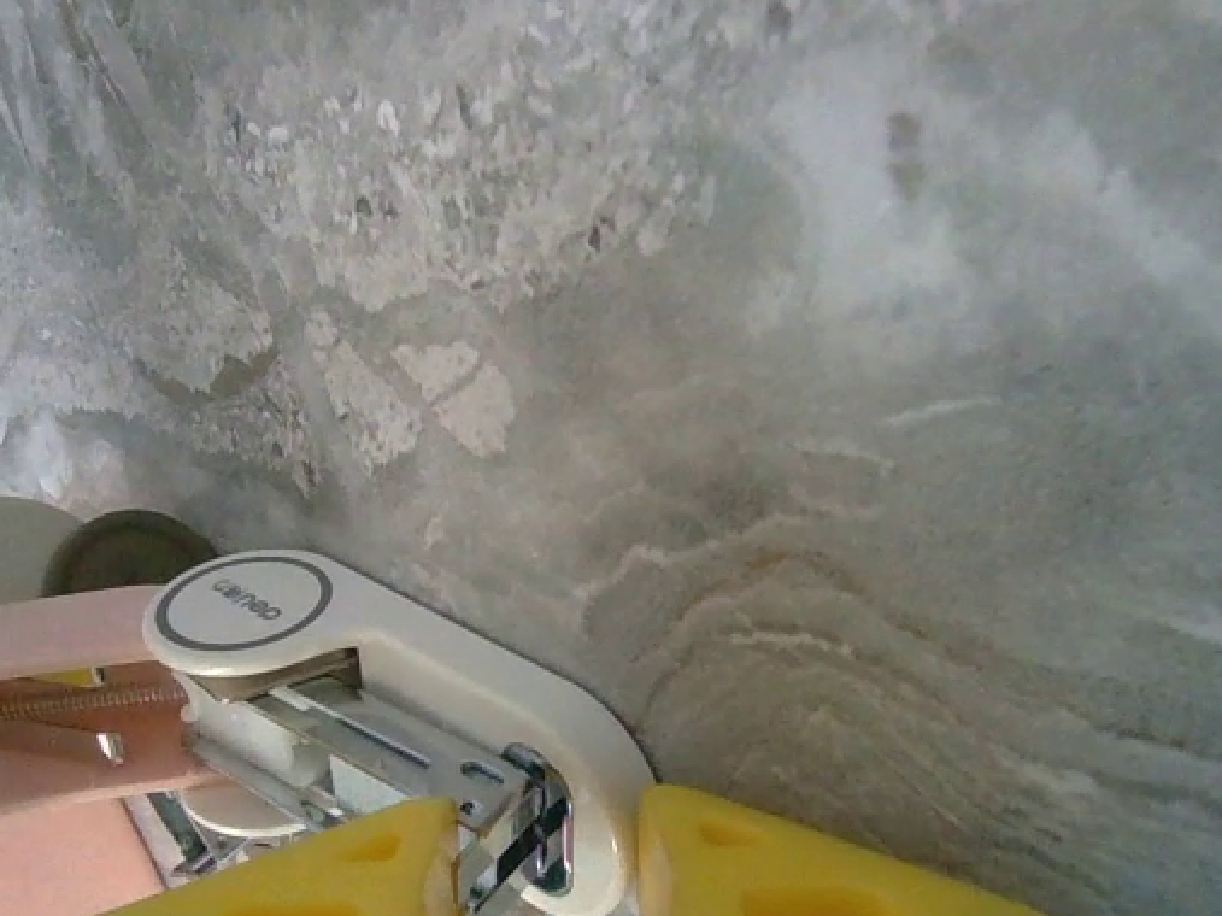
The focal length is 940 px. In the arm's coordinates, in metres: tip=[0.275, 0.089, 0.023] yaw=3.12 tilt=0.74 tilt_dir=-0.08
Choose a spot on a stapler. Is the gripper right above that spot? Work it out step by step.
Stapler: pixel (466, 680)
Spot straight below the gripper: (573, 819)
Error right in the image ≈ -0.015 m
Error up in the image ≈ 0.010 m
Image right, in the arm's axes = (cos(yaw), sin(yaw)) = (cos(3.12), sin(3.12)) = (-1.000, 0.022)
Image up, in the arm's axes = (-sin(yaw), cos(yaw)) = (-0.022, -1.000)
Move = error right * image right + error up * image up = -0.015 * (-1.000, 0.022) + 0.010 * (-0.022, -1.000) = (0.015, -0.010) m
Goal = tip + move = (0.275, 0.089) + (0.015, -0.010) = (0.290, 0.079) m
Distance to move = sqrt(0.015^2 + (-0.010)^2) = 0.018 m
Lined up (within 0.02 m)? 0.018 < 0.02, so yes
